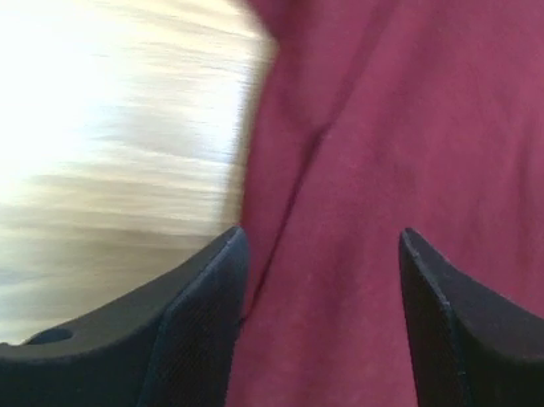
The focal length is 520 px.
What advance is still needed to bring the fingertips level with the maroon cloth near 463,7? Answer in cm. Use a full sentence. Moving straight along its axis, the tool tip reaches the level of the maroon cloth near 463,7 after 12.7cm.
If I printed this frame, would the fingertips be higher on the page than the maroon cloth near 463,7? No.
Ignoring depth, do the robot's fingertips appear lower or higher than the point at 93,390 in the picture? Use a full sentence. In the picture, the robot's fingertips appear higher than the point at 93,390.
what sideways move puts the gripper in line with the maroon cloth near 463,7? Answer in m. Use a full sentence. The TCP must translate sideways to align with the maroon cloth near 463,7, by 0.061m to the right.
